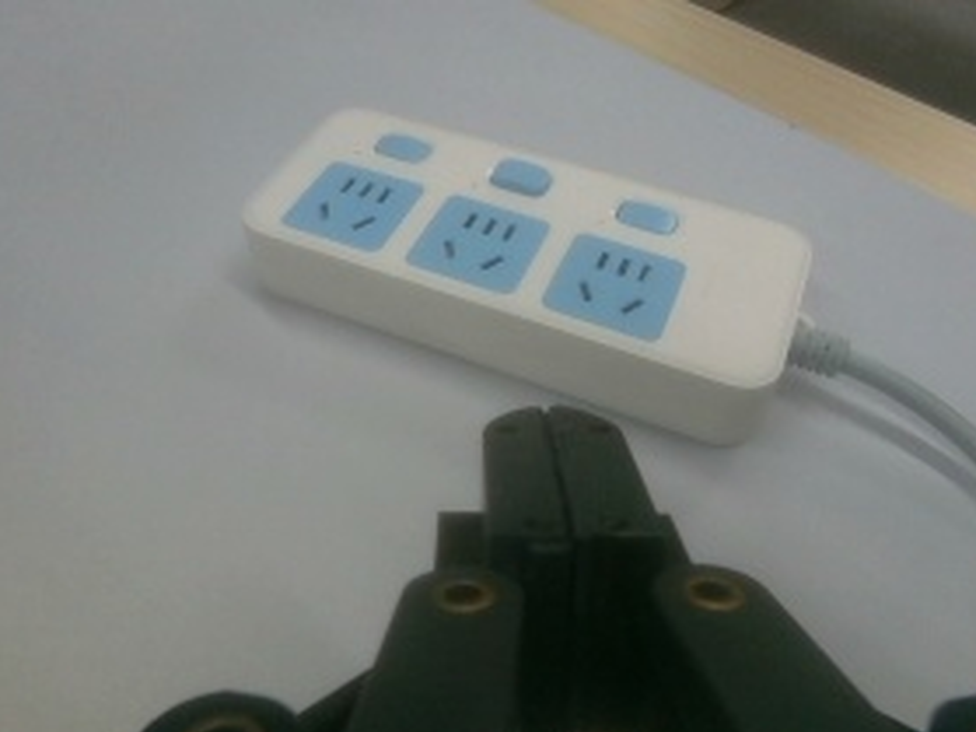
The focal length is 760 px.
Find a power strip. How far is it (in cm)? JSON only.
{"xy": [568, 274], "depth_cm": 21.9}
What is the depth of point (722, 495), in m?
0.212
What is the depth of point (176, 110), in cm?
31.2
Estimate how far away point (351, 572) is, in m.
0.197
